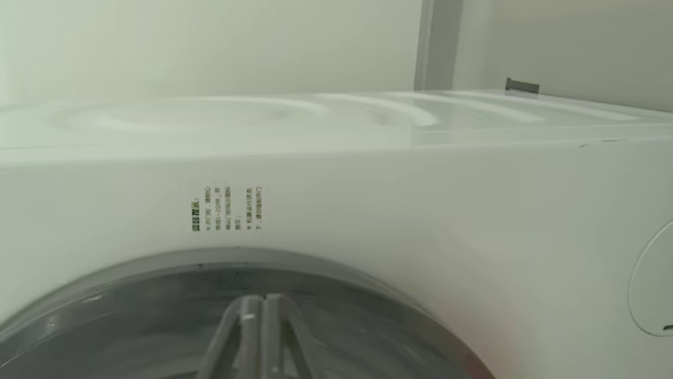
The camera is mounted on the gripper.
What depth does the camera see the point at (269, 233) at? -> 31.3 centimeters
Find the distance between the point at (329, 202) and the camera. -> 31.7 centimeters
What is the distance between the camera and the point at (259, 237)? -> 31.3 centimeters
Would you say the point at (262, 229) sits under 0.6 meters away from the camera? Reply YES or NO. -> YES
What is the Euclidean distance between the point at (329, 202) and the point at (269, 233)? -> 3.8 centimeters
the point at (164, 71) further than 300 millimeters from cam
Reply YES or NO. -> YES
